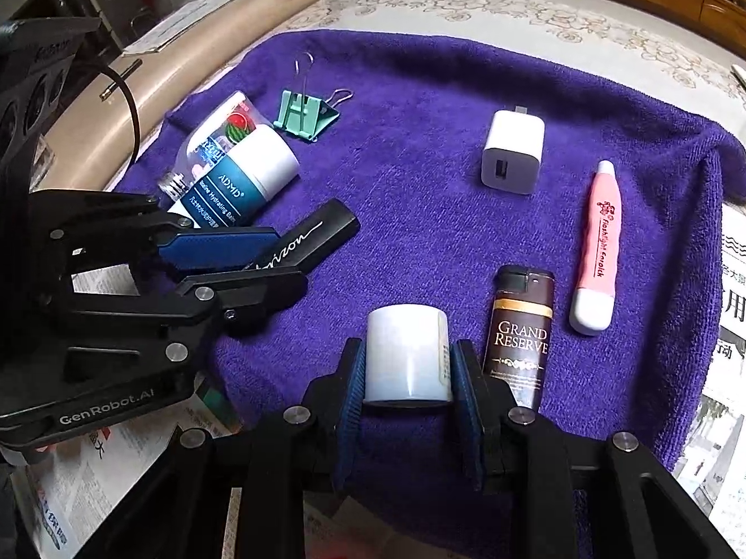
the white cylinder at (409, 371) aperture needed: 26 mm
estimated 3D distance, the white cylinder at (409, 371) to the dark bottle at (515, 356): 39 mm
